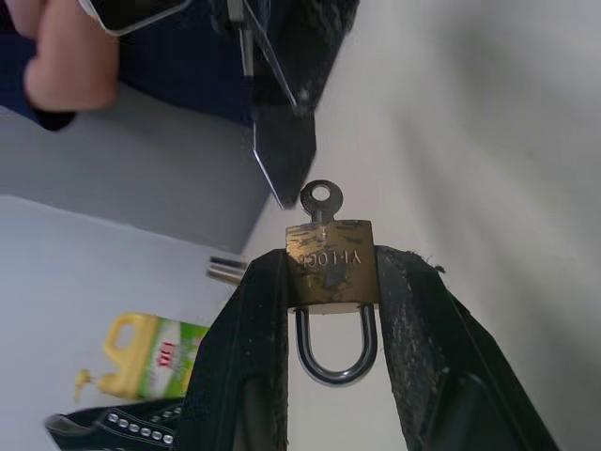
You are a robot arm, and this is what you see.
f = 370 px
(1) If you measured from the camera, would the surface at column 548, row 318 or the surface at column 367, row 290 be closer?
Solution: The surface at column 367, row 290.
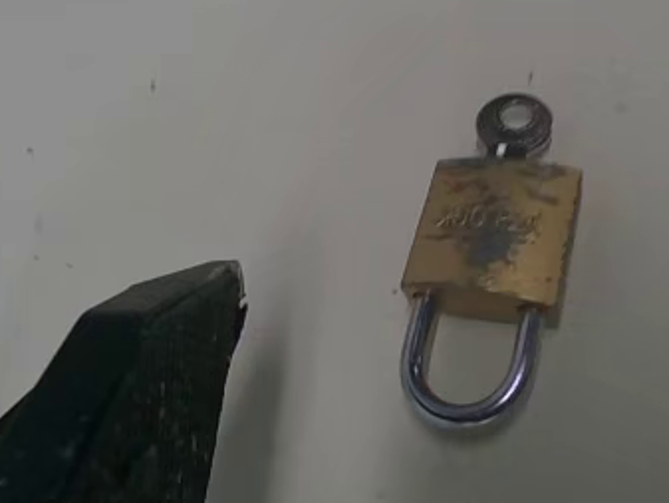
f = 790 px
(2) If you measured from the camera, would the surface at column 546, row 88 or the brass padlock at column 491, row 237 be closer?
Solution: The brass padlock at column 491, row 237.
